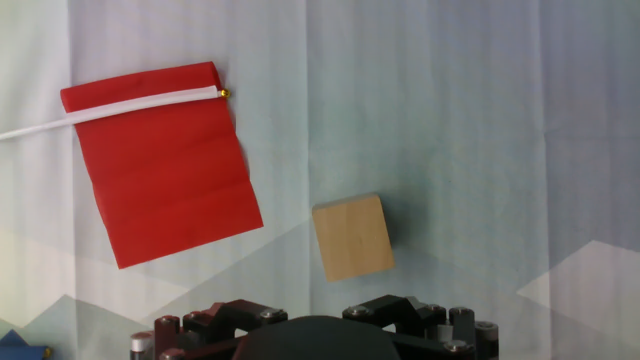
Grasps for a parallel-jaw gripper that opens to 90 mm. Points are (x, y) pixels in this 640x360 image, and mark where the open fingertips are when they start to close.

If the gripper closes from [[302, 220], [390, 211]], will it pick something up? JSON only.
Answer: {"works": true}

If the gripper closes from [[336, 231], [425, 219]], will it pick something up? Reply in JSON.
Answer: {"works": false, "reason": "finger_hits_object"}

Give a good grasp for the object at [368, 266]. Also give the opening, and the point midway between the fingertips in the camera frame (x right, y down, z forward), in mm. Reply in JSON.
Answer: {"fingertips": [[306, 244], [393, 224]], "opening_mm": 79, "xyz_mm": [24, 51, 398]}

